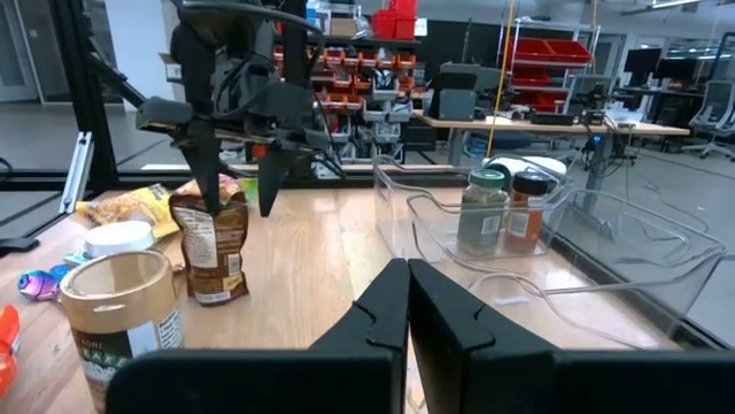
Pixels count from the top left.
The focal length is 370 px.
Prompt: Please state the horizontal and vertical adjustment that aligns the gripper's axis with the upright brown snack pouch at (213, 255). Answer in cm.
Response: Move 16.1 centimeters to the left and 11.2 centimeters down.

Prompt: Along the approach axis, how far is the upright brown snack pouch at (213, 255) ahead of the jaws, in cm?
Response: 22.1 centimeters along the approach axis.

